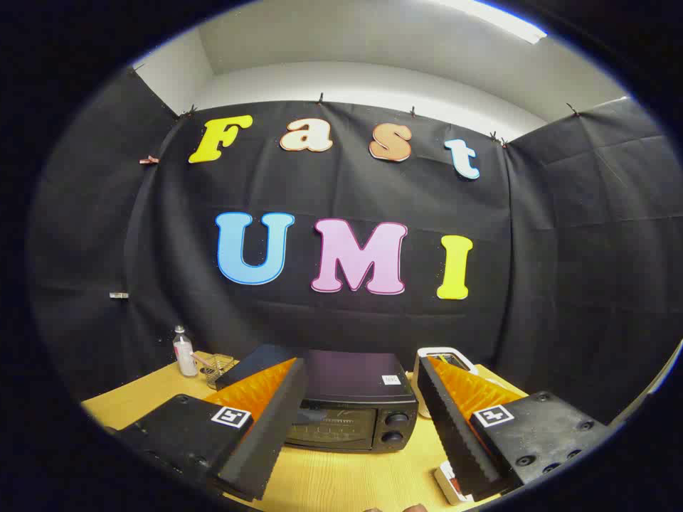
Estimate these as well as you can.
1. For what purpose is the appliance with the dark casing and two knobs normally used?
Toasting or baking food
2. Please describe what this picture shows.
A fisheye view shows two gripper jaws over a wooden table holding a toaster oven, a bottle and other items, in front of a black cloth backdrop with colourful letters.
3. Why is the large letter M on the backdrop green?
It is not green; it is pink.
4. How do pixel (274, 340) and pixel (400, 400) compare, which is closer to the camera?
Pixel (400, 400)
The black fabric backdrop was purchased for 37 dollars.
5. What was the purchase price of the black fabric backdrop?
The black fabric backdrop was purchased for 37 dollars.
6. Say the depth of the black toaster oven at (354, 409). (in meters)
About 0.260 m
